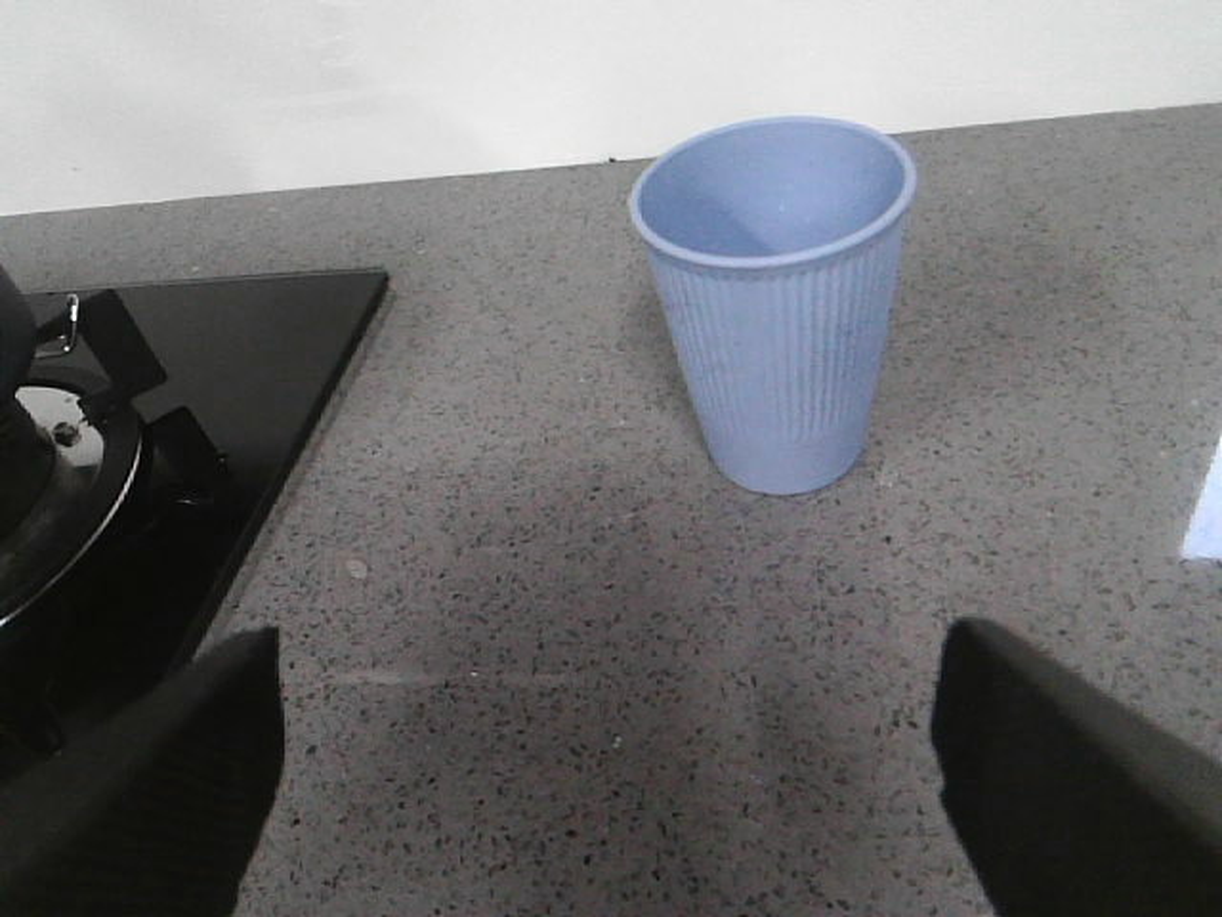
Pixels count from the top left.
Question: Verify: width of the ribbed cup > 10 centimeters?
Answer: no

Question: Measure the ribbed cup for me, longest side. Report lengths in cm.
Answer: around 11.7 centimeters

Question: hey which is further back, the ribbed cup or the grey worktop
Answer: The grey worktop is deeper.

